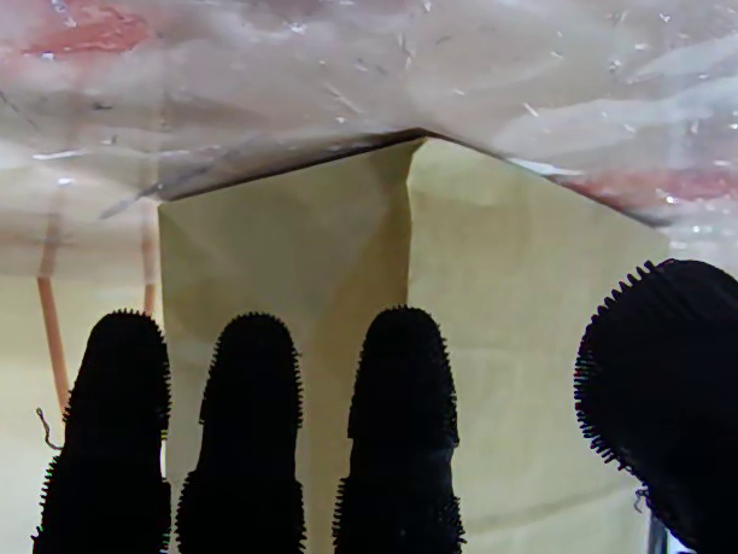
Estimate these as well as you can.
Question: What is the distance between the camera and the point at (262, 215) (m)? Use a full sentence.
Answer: The depth of the point at (262, 215) is 0.208 meters.

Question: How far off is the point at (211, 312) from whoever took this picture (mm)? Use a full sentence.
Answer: The range from the camera to the point at (211, 312) is 222 millimeters.

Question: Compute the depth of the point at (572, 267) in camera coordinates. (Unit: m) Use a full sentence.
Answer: Measured from the camera, the point at (572, 267) is 0.246 meters away.

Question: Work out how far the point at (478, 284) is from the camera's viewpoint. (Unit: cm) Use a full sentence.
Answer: From where the picture was taken, the point at (478, 284) is about 20.0 centimeters away.

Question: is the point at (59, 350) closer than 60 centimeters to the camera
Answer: Yes

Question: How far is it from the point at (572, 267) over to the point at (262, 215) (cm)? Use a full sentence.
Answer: The point at (572, 267) and the point at (262, 215) sit about 10.7 centimeters from each other.

